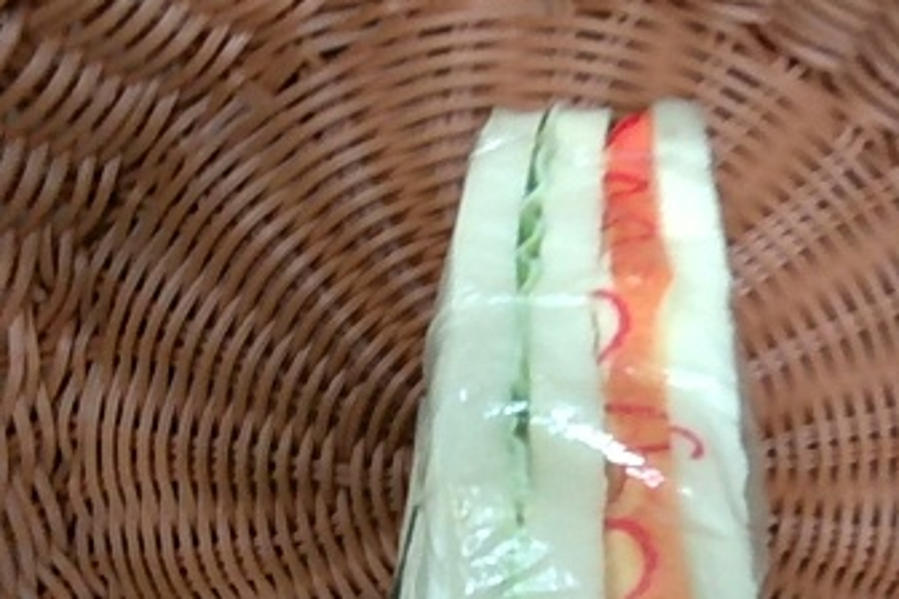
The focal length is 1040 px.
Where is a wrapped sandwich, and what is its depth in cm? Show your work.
Location: (592, 554)
Edges: (402, 546), (752, 528)
Span in pixels = sqrt((752 - 402)**2 + (546 - 528)**2) = 350 px
Physical span ~ 5.5 cm
Distance from the camera = focal length * physical span / span in pixels = 1040 * 5.5 / 350 = 16.3 cm
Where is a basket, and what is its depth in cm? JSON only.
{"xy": [49, 394], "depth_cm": 24.3}
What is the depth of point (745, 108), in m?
0.229
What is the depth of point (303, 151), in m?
0.234
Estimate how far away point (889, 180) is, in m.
0.231
